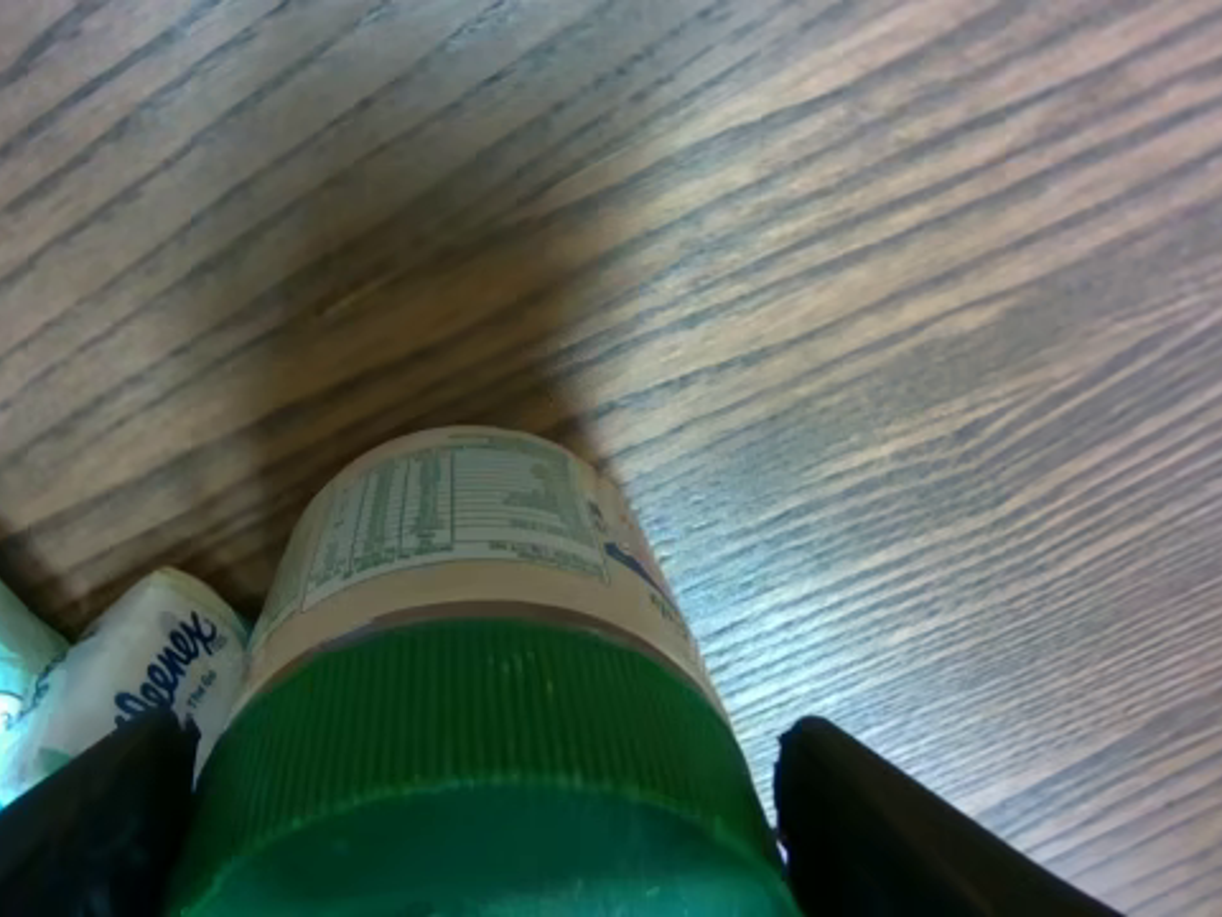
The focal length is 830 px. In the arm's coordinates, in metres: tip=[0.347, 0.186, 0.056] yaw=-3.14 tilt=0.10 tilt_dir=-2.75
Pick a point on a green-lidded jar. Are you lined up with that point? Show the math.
Green-lidded jar: pixel (474, 762)
Going straight down, the gripper lands at: (478, 516)
Error right in the image ≈ -0.004 m
Error up in the image ≈ 0.017 m (measured in the arm's xy plane; from this camera angle, the point appears below the landing spot)
Image right, in the arm's axes = (cos(yaw), sin(yaw)) = (cos(-3.14), sin(-3.14)) = (-1.000, -0.002)
Image up, in the arm's axes = (-sin(yaw), cos(yaw)) = (0.002, -1.000)
Move = error right × image right + error up × image up = -0.004 × (-1.000, -0.002) + 0.017 × (0.002, -1.000) = (0.004, -0.017) m
Goal = tip + move = (0.347, 0.186) + (0.004, -0.017) = (0.351, 0.169) m
Distance to move = √(0.004² + (-0.017)²) = 0.017 m
Lined up (within 0.02 m)? 0.017 < 0.02, so yes
